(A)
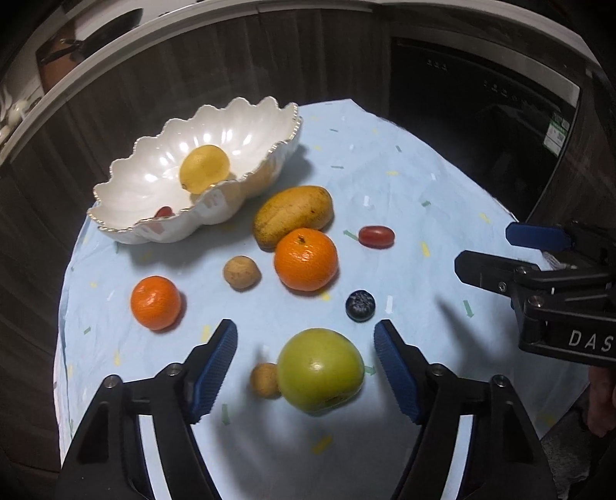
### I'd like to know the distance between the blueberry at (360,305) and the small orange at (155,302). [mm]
150 mm

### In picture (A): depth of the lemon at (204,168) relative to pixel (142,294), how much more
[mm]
70 mm

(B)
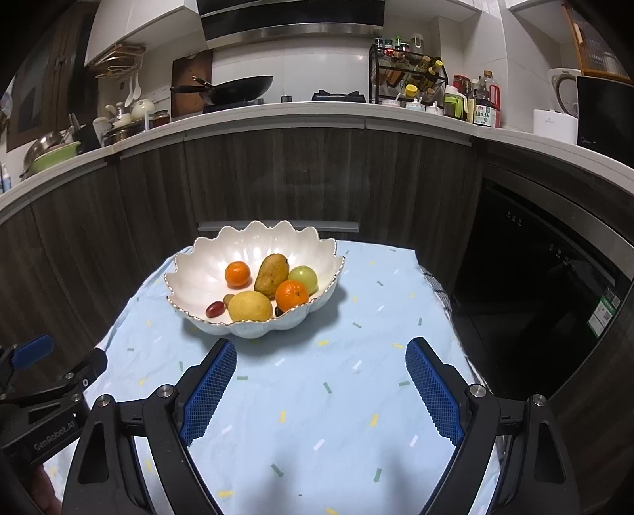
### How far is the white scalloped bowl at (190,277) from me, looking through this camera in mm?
378 mm

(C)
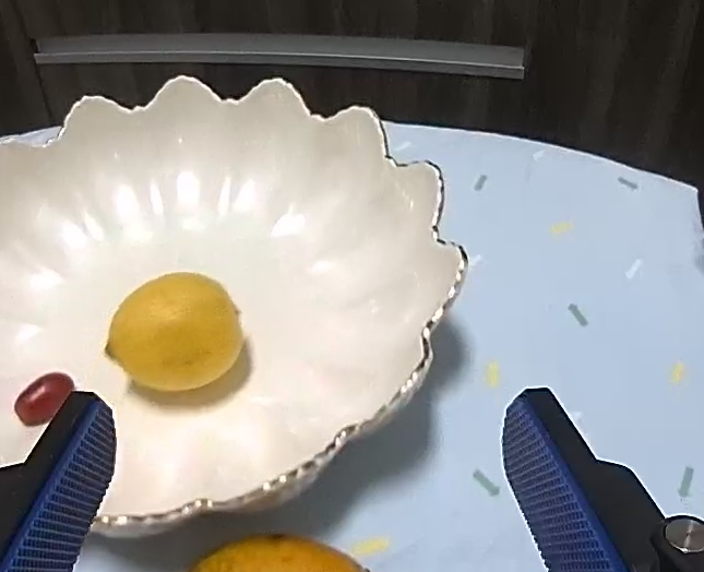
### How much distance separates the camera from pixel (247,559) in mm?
241 mm

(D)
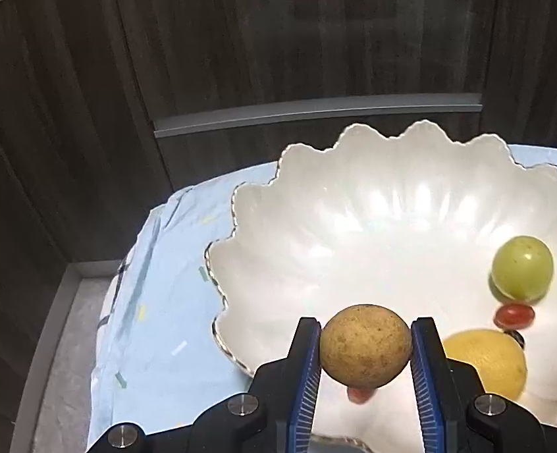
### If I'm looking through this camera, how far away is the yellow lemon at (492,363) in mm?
185 mm

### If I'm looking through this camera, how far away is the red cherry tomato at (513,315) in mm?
243 mm

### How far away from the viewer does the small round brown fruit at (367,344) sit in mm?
103 mm

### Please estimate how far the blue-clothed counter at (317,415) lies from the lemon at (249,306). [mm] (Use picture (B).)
155 mm

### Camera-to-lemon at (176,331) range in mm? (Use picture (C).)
286 mm

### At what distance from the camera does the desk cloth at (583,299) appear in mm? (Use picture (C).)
359 mm

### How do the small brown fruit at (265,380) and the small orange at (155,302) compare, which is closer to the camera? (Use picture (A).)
The small brown fruit

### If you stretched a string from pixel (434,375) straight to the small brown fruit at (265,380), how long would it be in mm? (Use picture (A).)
94 mm

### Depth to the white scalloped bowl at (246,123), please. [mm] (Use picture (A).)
309 mm

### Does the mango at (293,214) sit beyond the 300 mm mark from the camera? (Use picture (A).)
No

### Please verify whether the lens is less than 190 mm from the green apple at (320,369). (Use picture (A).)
Yes

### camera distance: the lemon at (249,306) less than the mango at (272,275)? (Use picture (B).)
Yes

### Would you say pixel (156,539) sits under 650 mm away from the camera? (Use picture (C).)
Yes

